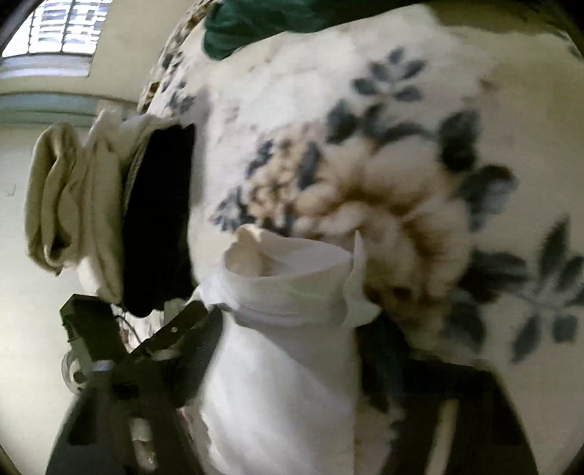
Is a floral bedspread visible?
Yep.

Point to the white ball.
I can't see the white ball here.

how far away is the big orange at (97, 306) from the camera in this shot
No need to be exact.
This photo doesn't show any big orange.

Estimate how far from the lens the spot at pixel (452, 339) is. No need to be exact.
7 centimeters.

